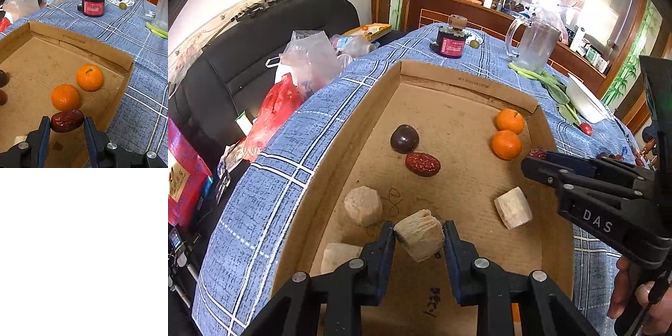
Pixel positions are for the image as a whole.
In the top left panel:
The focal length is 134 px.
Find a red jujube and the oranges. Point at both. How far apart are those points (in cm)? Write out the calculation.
Red jujube: at (67, 120), depth ~ 11.3 cm
Oranges: at (65, 97), depth ~ 14.7 cm
Difference in the image plane ~ 1.7 cm
Depth difference = 14.7 - 11.3 = 3.4 cm
Straight-line distance = sqrt(difference in the image plane**2 + depth difference**2) = sqrt(1.7**2 + 3.4**2) = 3.8 cm
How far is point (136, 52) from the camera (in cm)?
22.1
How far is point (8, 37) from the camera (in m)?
0.214
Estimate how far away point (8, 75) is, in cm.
20.3
